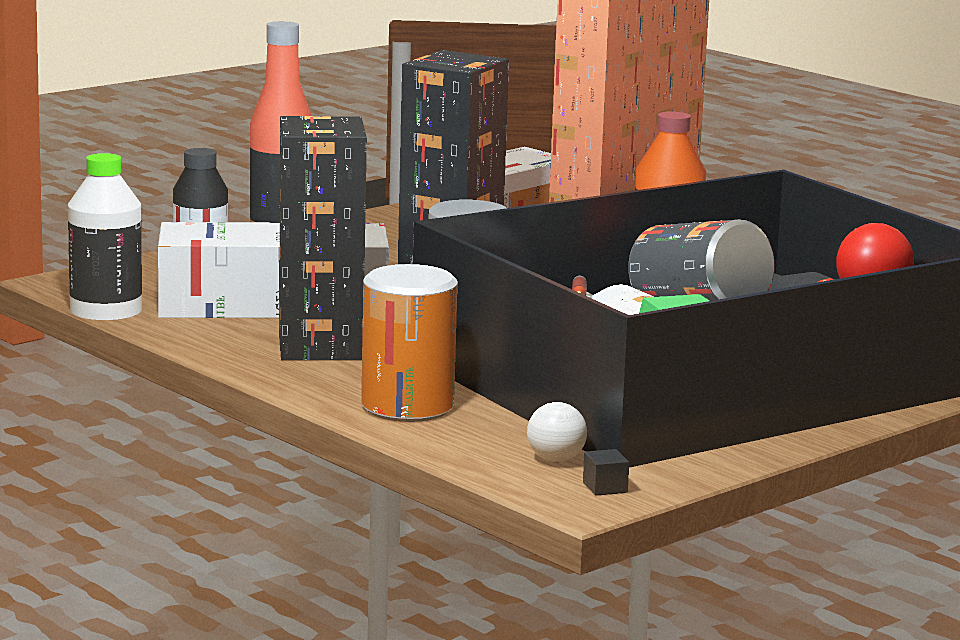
Compute the norm of the vector from the box @ (322, 237) to the can @ (702, 260).
approximately 0.31 m

Tell me the distance from the viewpoint to the can @ (702, 260).
approximately 2.00 m

Am I right that the surface at (513, 90) is closer to the camera than the surface at (866, 256), or not?
no

Quick check: how far is the bottle @ (105, 244) from the surface at (513, 90)?
approximately 1.66 m

What depth would a depth sensor at the camera report for the bottle @ (105, 244)?
approximately 2.14 m

please estimate depth for the box @ (322, 237)
approximately 2.04 m

depth from camera for the surface at (327, 325)
approximately 2.06 m

between the surface at (603, 66) and the surface at (84, 147) which is further from camera
the surface at (84, 147)

